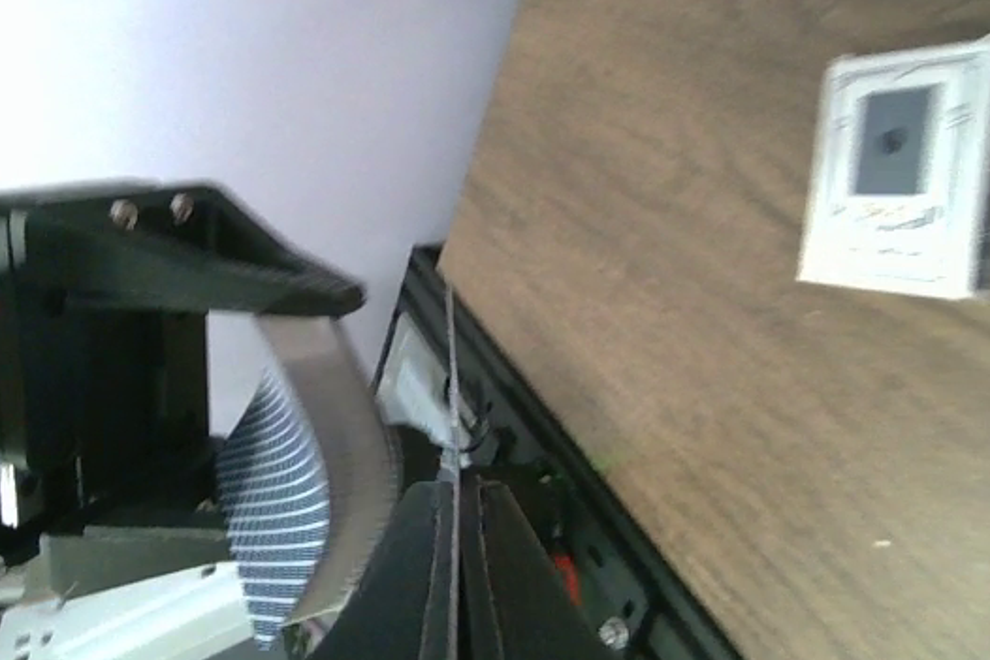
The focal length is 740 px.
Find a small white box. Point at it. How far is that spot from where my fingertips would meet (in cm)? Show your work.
Where the fingertips would meet: at (458, 524), depth ≈ 9.5 cm
Small white box: at (921, 126), depth ≈ 26.3 cm
Ahead = object depth − fingertip depth = 26.3 − 9.5 = 16.8 cm
Right of the fingertips ≈ 17.0 cm
Down from the fingertips ≈ -8.2 cm
Total distance = √(ahead² + right² + down²) = √(16.8² + 17.0² + (-8.2)²) = 25.3 cm
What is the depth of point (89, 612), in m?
0.380
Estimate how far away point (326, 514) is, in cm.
14.1
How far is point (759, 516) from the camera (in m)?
0.333
